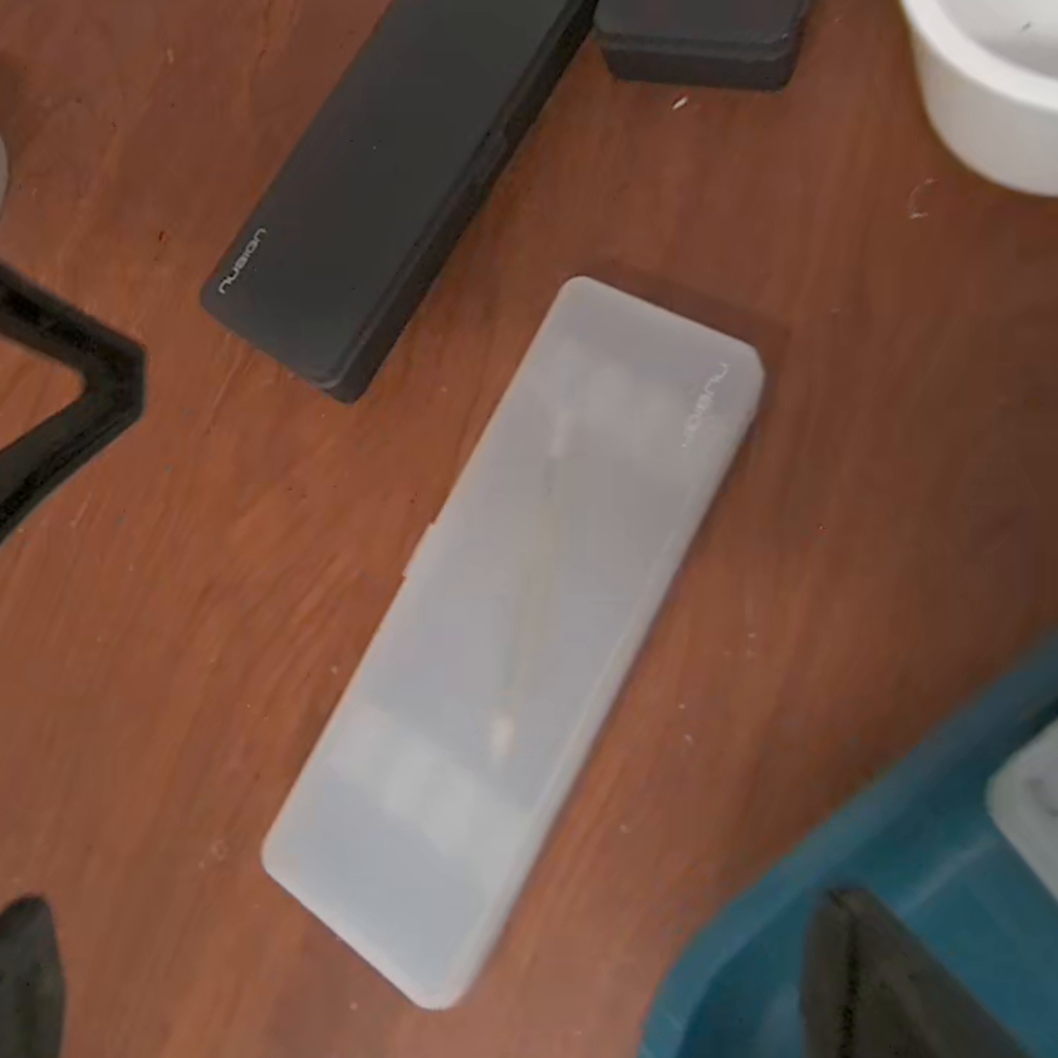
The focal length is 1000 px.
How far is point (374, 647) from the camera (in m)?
0.321
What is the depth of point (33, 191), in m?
0.462
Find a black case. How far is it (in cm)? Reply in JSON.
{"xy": [358, 221], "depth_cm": 36.2}
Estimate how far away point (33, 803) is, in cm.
35.8
